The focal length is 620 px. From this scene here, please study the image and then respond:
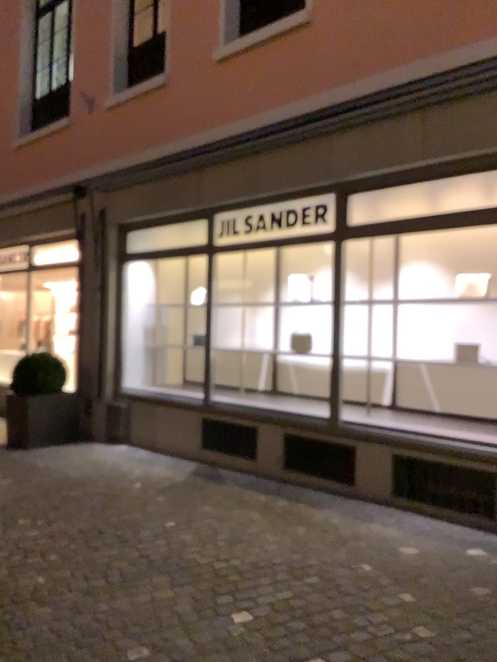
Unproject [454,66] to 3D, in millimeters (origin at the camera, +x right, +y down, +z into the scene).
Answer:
(1333, -1712, 3998)

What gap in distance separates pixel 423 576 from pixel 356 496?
1479mm

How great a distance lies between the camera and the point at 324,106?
475cm

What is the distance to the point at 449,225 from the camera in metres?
4.36

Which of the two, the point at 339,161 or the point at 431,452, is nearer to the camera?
the point at 431,452

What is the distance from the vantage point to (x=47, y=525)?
160 inches

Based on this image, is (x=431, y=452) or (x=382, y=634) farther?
(x=431, y=452)

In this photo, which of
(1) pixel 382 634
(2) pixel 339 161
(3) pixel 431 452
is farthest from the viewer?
(2) pixel 339 161

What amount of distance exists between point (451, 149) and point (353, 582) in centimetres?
279

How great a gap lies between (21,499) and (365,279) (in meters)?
3.11

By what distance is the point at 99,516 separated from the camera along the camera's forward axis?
4.23m

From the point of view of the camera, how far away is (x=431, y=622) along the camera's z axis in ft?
9.04

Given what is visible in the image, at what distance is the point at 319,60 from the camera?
4884 millimetres

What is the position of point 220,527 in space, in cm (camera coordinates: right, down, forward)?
(-17, 125, 398)

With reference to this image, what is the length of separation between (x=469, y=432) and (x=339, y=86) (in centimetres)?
276

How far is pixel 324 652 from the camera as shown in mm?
2533

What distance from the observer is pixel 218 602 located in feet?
9.71

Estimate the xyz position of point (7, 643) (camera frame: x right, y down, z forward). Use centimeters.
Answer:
(-101, 130, 263)

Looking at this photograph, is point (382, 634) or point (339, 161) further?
point (339, 161)

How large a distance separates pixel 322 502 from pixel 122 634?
2.15 metres

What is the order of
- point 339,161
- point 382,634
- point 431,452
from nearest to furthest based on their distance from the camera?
point 382,634, point 431,452, point 339,161

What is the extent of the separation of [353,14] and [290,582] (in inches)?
159

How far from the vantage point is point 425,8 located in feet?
14.0
